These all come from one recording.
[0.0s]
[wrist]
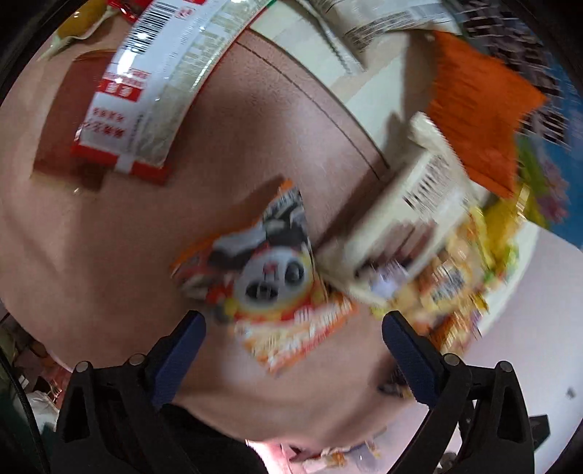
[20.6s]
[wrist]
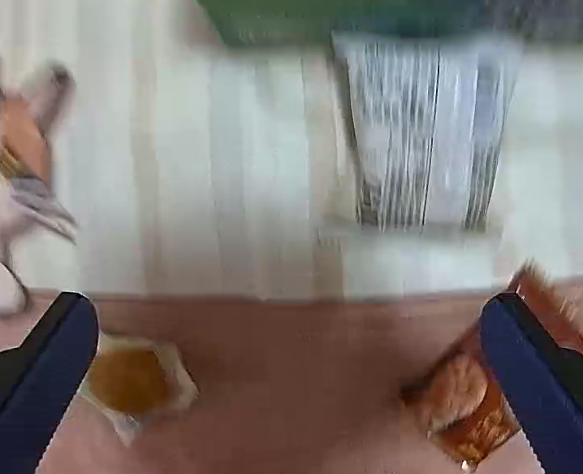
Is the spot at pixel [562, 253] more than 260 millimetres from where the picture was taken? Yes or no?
no
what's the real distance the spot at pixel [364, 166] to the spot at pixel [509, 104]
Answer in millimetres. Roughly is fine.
73
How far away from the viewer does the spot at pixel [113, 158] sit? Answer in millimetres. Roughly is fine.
230
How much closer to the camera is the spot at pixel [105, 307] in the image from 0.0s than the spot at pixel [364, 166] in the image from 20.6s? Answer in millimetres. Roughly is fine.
115
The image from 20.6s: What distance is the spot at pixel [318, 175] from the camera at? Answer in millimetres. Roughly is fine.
217
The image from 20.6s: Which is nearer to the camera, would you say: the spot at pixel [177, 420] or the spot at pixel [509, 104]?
spot at pixel [509, 104]
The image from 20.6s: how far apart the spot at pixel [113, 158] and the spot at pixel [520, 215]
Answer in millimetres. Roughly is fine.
194
